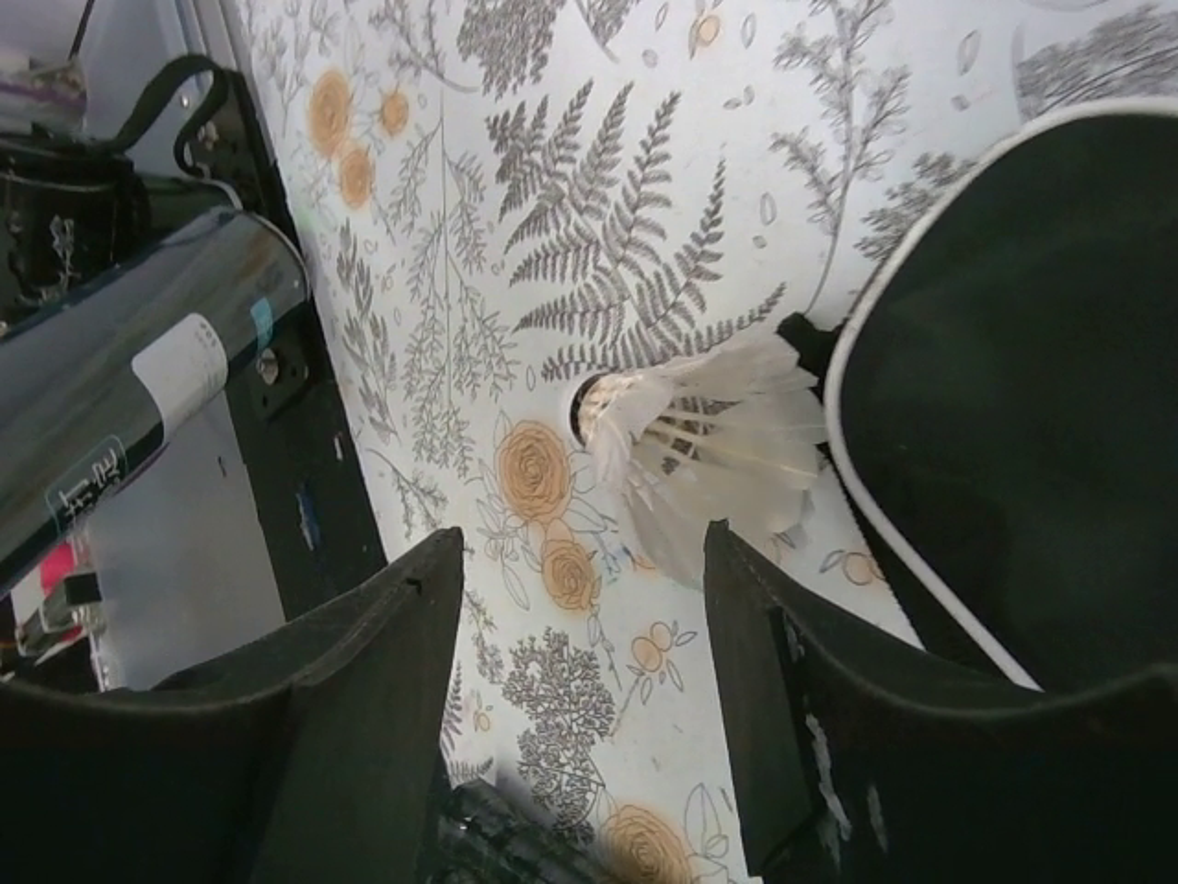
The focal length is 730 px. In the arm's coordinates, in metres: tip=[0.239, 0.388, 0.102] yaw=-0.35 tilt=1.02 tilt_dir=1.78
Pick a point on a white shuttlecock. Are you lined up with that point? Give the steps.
White shuttlecock: at (696, 441)
Going straight down, the gripper lands at: (773, 500)
Gap right in the image ≈ -0.026 m
Gap up in the image ≈ 0.016 m
Image right, in the arm's axes = (cos(yaw), sin(yaw)) = (cos(-0.35), sin(-0.35)) = (0.939, -0.343)
Image up, in the arm's axes = (-sin(yaw), cos(yaw)) = (0.343, 0.939)
Move = gap right · image right + gap up · image up = -0.026 · (0.939, -0.343) + 0.016 · (0.343, 0.939) = (-0.019, 0.024) m
New position = tip + move = (0.239, 0.388) + (-0.019, 0.024) = (0.220, 0.412) m
Distance to move = √((-0.019)² + 0.024²) = 0.031 m
Lined up (within 0.02 m)? 0.031 ≥ 0.02, so no
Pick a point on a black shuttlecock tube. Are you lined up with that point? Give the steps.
Black shuttlecock tube: at (103, 376)
Going straight down, the gripper lands at: (773, 500)
Gap right in the image ≈ -0.204 m
Gap up in the image ≈ 0.037 m
Image right, in the arm's axes = (cos(yaw), sin(yaw)) = (cos(-0.35), sin(-0.35)) = (0.939, -0.343)
Image up, in the arm's axes = (-sin(yaw), cos(yaw)) = (0.343, 0.939)
Move = gap right · image right + gap up · image up = -0.204 · (0.939, -0.343) + 0.037 · (0.343, 0.939) = (-0.179, 0.105) m
New position = tip + move = (0.239, 0.388) + (-0.179, 0.105) = (0.060, 0.493) m
Distance to move = √((-0.179)² + 0.105²) = 0.208 m
Lined up (within 0.02 m)? 0.208 ≥ 0.02, so no
